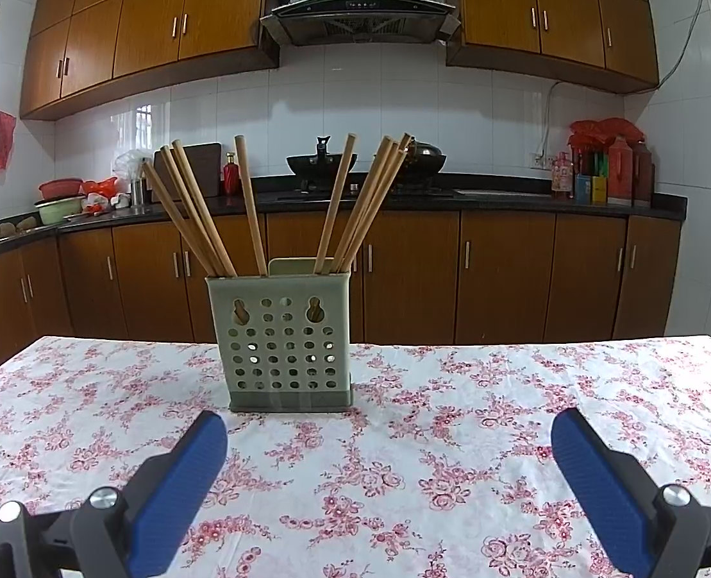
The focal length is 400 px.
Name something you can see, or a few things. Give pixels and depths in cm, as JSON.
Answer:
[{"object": "holder", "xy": [290, 342], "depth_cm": 35.9}]

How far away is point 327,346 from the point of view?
1.187ft

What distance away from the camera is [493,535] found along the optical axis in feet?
0.71

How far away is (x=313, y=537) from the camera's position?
226mm

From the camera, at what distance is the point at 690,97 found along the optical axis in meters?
1.19

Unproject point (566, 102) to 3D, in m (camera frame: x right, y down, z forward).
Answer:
(1.150, -1.066, 1.797)

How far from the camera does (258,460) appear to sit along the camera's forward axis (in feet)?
1.00

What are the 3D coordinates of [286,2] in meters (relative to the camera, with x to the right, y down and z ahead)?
(-0.406, -1.529, 1.683)

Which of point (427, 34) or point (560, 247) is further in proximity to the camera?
point (427, 34)

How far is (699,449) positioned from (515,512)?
0.713 feet

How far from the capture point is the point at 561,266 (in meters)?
1.49

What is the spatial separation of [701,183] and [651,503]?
6.491 ft

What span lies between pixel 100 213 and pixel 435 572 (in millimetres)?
2183

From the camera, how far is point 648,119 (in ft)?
5.11

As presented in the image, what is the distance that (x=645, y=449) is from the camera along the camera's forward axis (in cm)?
26.9

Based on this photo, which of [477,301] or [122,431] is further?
[477,301]

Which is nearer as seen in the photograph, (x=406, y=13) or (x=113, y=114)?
(x=406, y=13)

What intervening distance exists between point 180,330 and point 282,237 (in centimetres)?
63.3
